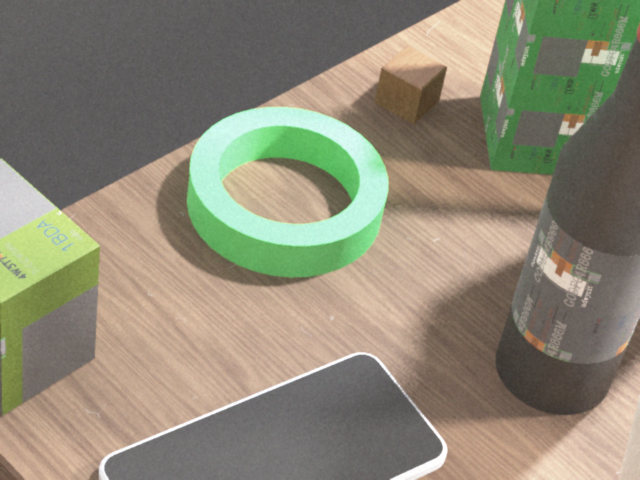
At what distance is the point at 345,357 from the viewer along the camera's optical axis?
0.802 metres

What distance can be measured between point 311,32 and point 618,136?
1.443 m

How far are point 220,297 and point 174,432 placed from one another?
96 mm

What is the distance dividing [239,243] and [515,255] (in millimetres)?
153

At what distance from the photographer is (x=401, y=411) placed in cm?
78.1

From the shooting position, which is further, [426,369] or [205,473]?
[426,369]

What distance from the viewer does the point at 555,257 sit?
2.427ft

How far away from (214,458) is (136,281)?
0.122m

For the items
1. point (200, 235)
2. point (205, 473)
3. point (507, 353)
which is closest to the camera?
point (205, 473)

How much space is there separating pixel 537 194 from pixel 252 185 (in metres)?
0.162

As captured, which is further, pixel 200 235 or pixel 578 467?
pixel 200 235

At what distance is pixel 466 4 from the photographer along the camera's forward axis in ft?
3.376

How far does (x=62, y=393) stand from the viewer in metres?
0.773

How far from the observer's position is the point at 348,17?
214.3 centimetres

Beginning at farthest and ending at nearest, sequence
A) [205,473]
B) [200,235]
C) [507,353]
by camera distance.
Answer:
1. [200,235]
2. [507,353]
3. [205,473]

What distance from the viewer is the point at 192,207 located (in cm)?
85.8

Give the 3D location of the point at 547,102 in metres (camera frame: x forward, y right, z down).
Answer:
(0.886, 0.124, -0.075)

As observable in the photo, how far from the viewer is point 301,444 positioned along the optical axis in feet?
2.493

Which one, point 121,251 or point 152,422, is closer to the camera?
point 152,422

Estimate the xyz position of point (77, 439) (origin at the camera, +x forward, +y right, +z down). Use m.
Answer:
(0.756, -0.113, 0.093)

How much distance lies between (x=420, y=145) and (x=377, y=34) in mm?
1216

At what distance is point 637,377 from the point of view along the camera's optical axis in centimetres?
82.7

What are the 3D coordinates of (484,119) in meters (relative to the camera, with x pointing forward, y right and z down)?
(0.949, 0.096, -0.071)
